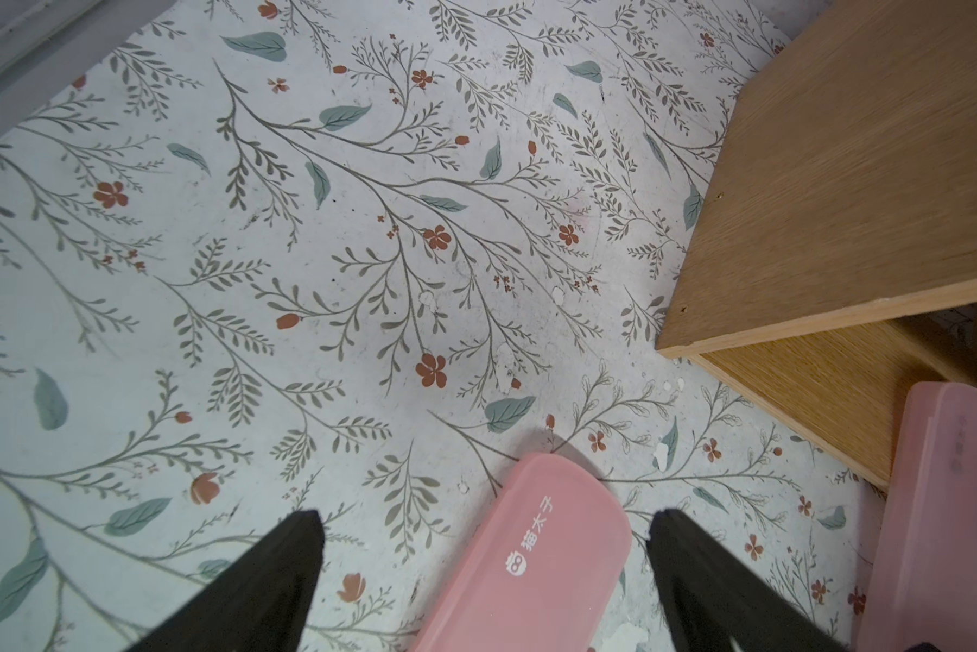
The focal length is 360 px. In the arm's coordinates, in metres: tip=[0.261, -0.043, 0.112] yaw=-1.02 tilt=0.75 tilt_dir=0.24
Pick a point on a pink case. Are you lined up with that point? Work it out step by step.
Pink case: pixel (526, 596)
Spot straight below the gripper: (442, 471)
Gap right in the image ≈ 0.044 m
Gap up in the image ≈ -0.058 m
Image right, in the arm's axes = (cos(yaw), sin(yaw)) = (cos(-1.02), sin(-1.02)) = (0.523, -0.852)
Image up, in the arm's axes = (-sin(yaw), cos(yaw)) = (0.852, 0.523)
Move = gap right × image right + gap up × image up = 0.044 × (0.523, -0.852) + (-0.058) × (0.852, 0.523) = (-0.026, -0.068) m
Target = tip + move = (0.261, -0.043) + (-0.026, -0.068) = (0.235, -0.111) m
Distance to move = √((-0.026)² + (-0.068)²) = 0.073 m
Lined up (within 0.02 m)? 0.073 ≥ 0.02, so no
